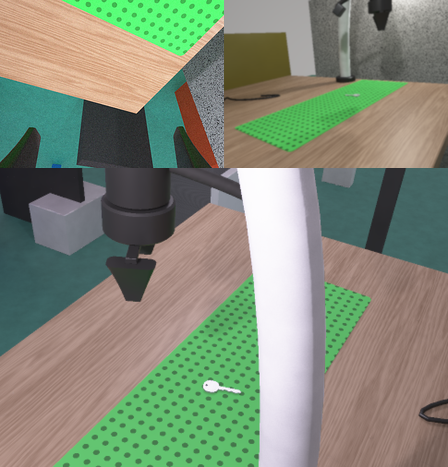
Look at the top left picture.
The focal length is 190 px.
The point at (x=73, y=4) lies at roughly 0.272 m from the camera.
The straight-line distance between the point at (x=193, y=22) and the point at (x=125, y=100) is 0.217 m.
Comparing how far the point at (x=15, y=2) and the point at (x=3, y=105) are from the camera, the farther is the point at (x=3, y=105).
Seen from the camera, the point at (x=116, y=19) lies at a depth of 0.289 m.
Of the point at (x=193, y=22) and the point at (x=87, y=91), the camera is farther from the point at (x=87, y=91).
